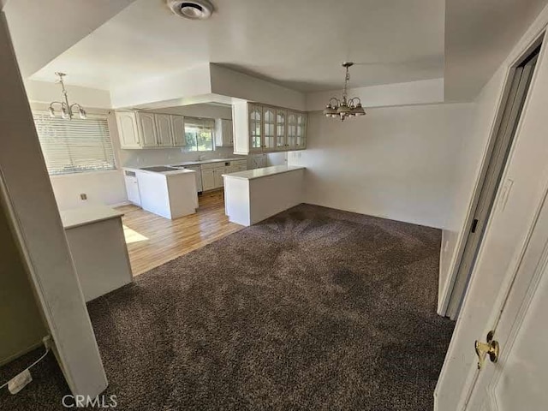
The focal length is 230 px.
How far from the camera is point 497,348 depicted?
680 millimetres

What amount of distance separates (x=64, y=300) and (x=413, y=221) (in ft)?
16.1

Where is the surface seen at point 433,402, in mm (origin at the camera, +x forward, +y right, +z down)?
(1412, 967, 1189)

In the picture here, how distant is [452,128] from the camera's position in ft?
12.3

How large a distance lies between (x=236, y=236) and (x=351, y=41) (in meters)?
2.89

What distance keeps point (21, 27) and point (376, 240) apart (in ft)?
13.8

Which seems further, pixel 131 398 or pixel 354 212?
pixel 354 212

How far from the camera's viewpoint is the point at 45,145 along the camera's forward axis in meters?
4.24

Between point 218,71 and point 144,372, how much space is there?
3.16 metres

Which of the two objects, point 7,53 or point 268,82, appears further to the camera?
point 268,82

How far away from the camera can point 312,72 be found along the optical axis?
10.5 ft

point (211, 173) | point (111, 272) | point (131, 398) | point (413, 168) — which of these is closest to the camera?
point (131, 398)

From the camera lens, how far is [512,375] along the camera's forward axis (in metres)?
0.58

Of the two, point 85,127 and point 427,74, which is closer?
point 427,74

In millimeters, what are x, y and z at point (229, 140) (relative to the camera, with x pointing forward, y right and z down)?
(7273, -1401, -2015)

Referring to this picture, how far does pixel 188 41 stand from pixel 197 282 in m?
2.44

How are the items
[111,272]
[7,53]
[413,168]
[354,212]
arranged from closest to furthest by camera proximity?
[7,53] → [111,272] → [413,168] → [354,212]

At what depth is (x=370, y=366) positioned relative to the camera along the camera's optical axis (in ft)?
5.38

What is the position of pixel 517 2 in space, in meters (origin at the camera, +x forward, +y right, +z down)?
(0.88, 0.91, -0.76)

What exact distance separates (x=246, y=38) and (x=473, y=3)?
1769 millimetres

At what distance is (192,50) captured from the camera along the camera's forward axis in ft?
8.01

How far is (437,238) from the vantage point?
12.3 ft

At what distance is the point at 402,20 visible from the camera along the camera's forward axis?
1797mm
